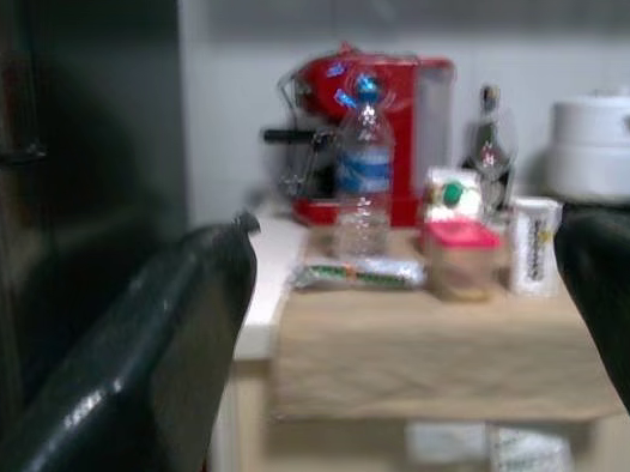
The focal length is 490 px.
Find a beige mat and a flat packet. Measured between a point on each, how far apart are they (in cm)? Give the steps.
Beige mat: at (425, 358), depth ≈ 43.6 cm
Flat packet: at (359, 276), depth ≈ 50.5 cm
Gap across the image ≈ 8.7 cm
Depth gap = 50.5 - 43.6 = 6.9 cm
Straight-line distance = sqrt(gap across the image^2 + depth gap^2) = sqrt(8.7^2 + 6.9^2) = 11.1 cm
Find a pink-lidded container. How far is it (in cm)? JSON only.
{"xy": [462, 255], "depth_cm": 46.9}
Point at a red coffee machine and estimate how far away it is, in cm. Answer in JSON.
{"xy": [406, 125], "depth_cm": 76.7}
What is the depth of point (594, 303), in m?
0.09
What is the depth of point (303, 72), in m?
0.79
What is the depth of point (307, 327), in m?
0.44
